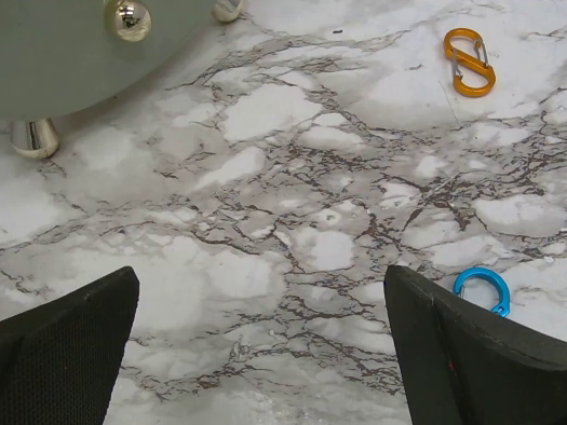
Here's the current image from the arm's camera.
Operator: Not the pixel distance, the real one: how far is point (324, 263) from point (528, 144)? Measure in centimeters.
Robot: Close to 12.3 cm.
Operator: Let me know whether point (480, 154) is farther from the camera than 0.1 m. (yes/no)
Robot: Yes
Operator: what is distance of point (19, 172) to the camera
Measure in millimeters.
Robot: 257 mm from the camera.
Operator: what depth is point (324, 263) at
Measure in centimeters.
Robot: Roughly 20.0 cm from the viewpoint.
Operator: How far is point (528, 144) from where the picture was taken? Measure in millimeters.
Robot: It's 217 mm away.
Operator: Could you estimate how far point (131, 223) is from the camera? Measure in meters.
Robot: The depth is 0.226 m.
